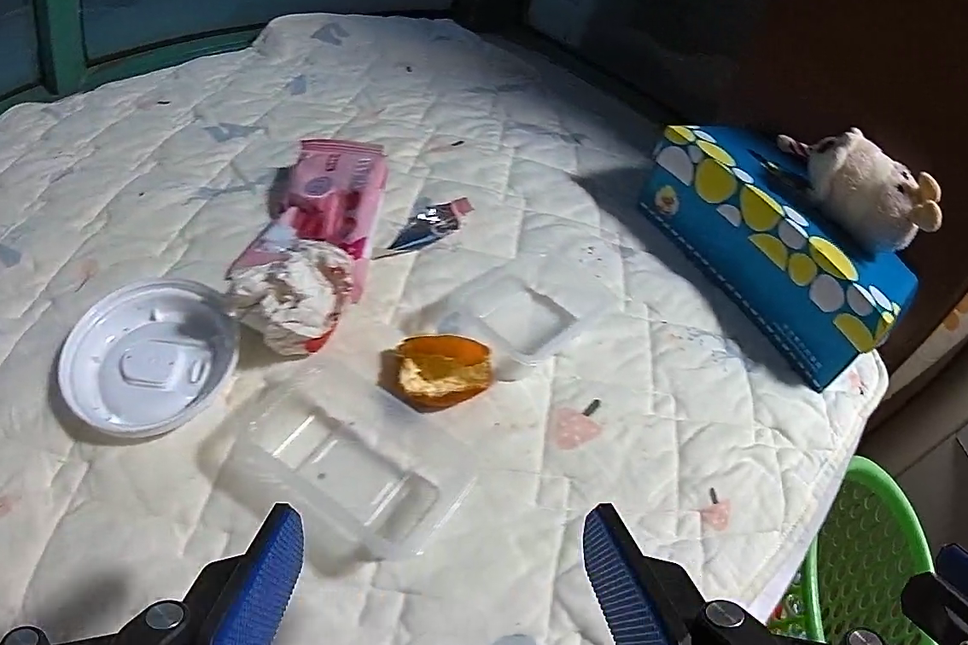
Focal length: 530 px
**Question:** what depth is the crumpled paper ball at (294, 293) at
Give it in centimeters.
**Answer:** Approximately 22.2 centimeters

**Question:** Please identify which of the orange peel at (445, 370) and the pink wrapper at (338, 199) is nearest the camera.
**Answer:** The orange peel

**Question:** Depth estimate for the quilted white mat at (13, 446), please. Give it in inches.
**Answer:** Approximately 7.6 inches

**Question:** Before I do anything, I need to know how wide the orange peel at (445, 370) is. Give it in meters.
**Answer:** Approximately 0.049 meters

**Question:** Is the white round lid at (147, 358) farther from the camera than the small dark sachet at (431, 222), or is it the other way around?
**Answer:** The small dark sachet

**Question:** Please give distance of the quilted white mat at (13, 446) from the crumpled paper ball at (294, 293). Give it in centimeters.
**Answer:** Approximately 16.5 centimeters

